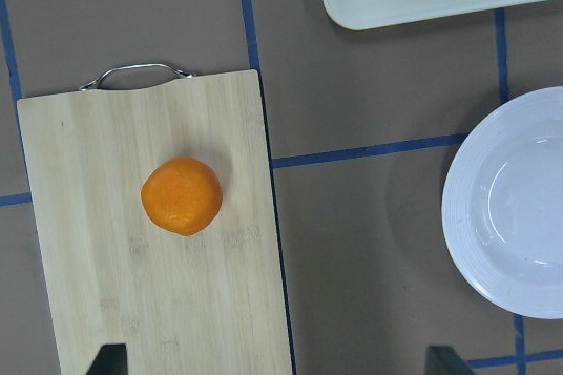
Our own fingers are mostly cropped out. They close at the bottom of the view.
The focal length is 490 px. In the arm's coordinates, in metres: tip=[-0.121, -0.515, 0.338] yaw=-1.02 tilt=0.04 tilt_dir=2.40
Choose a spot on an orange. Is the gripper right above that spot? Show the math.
Orange: pixel (181, 195)
Spot straight below the gripper: (259, 205)
Error right in the image ≈ -0.070 m
Error up in the image ≈ 0.018 m
Image right, in the arm's axes = (cos(yaw), sin(yaw)) = (cos(-1.02), sin(-1.02)) = (0.523, -0.852)
Image up, in the arm's axes = (-sin(yaw), cos(yaw)) = (0.852, 0.523)
Move = error right * image right + error up * image up = -0.070 * (0.523, -0.852) + 0.018 * (0.852, 0.523) = (-0.021, 0.069) m
Goal = tip + move = (-0.121, -0.515) + (-0.021, 0.069) = (-0.142, -0.446) m
Length of the move = sqrt((-0.021)^2 + 0.069^2) = 0.072 m
Lined up (within 0.02 m)? 0.072 >= 0.02, so no
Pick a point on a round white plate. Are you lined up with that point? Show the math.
Round white plate: pixel (505, 190)
Spot straight below the gripper: (259, 205)
Error right in the image ≈ 0.247 m
Error up in the image ≈ 0.013 m
Image right, in the arm's axes = (cos(yaw), sin(yaw)) = (cos(-1.02), sin(-1.02)) = (0.523, -0.852)
Image up, in the arm's axes = (-sin(yaw), cos(yaw)) = (0.852, 0.523)
Move = error right * image right + error up * image up = 0.247 * (0.523, -0.852) + 0.013 * (0.852, 0.523) = (0.140, -0.204) m
Goal = tip + move = (-0.121, -0.515) + (0.140, -0.204) = (0.019, -0.719) m
Length of the move = sqrt(0.140^2 + (-0.204)^2) = 0.247 m
Lined up (within 0.02 m)? 0.247 >= 0.02, so no
